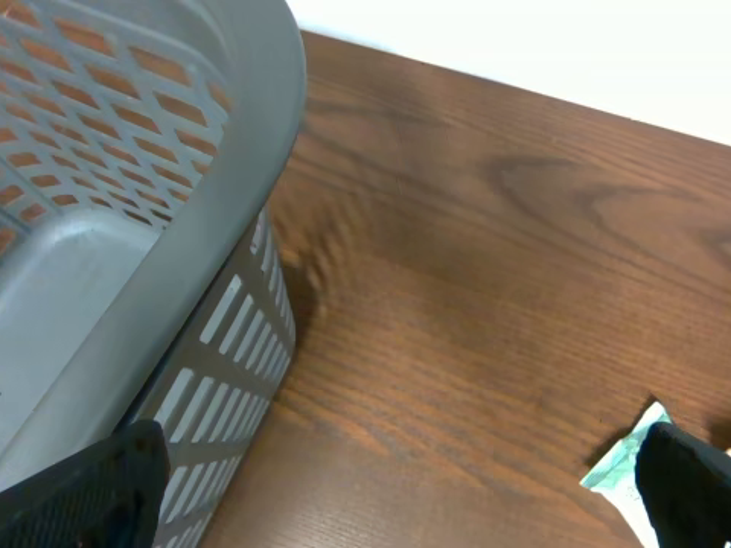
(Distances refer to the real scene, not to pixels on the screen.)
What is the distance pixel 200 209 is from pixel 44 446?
0.065 m

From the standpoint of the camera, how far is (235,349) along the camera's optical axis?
0.232 meters

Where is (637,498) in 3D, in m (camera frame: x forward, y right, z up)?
(0.317, 0.183, -0.151)

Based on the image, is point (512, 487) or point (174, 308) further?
point (512, 487)

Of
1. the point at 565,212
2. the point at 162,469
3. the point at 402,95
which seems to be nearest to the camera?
the point at 162,469

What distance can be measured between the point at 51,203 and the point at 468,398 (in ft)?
1.131

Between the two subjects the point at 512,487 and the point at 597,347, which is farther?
the point at 597,347

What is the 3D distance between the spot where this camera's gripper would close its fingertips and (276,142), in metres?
0.087

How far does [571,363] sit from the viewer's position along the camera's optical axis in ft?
1.215

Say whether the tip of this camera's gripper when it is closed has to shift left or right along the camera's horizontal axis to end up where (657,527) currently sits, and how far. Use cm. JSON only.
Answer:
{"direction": "right", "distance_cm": 4.7}

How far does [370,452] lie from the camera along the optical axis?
0.358m

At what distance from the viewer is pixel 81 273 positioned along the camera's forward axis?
0.391 metres

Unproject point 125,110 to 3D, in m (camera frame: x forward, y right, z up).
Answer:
(0.270, -0.126, 0.087)

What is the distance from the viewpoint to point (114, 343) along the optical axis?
123 millimetres

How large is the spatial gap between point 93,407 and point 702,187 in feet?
1.571

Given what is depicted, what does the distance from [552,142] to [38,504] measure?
45.4 centimetres

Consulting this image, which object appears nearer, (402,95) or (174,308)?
(174,308)

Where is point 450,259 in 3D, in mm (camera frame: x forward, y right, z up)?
(406, 70, 12)

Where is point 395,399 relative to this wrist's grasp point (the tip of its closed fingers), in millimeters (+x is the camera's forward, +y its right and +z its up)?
(275, 17, -60)

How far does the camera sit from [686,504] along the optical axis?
3.04 inches

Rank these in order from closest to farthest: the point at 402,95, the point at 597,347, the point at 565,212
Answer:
the point at 597,347
the point at 565,212
the point at 402,95

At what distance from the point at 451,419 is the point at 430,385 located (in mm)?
29

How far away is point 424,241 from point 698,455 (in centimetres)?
34.3

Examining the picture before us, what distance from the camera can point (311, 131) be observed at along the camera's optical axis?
45.6 centimetres

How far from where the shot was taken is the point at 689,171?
0.421m

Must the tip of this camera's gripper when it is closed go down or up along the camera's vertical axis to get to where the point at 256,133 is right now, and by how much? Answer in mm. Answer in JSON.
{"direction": "up", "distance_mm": 73}

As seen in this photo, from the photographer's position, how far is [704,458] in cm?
7.3
